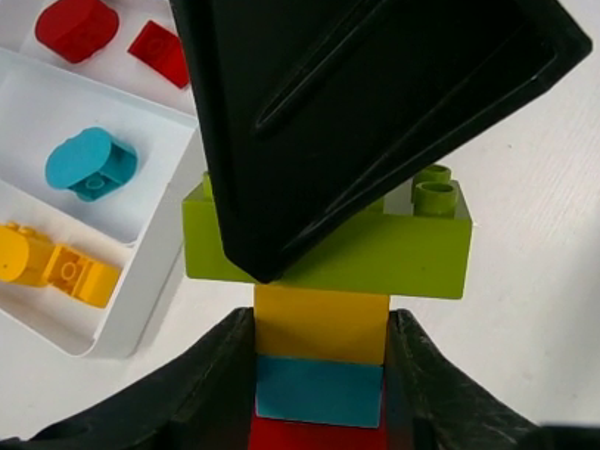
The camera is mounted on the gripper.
Does the wide lime green brick at (382, 253) lie farther from the camera than the white tray at (19, 101), or closer to it?
closer
In the image, should the wide lime green brick at (382, 253) move up or down to reach the red lego at (78, 24)?
up
Getting the white tray at (19, 101) to the wide lime green brick at (382, 253) means moving it which way on screen, right or left?
right
Going by the photo, to move the red lego at (78, 24) to where the wide lime green brick at (382, 253) is, would you go right or left?
right
For grasp planning: is the width of the red lego at (78, 24) more than 0.08 m? Write 1 for yes and 0 for no.
0
To get the red lego at (78, 24) over to the wide lime green brick at (382, 253), would it have to move closer to the camera or farther from the camera?
closer
From the white tray at (19, 101), is the wide lime green brick at (382, 253) down or up in the frame?
down
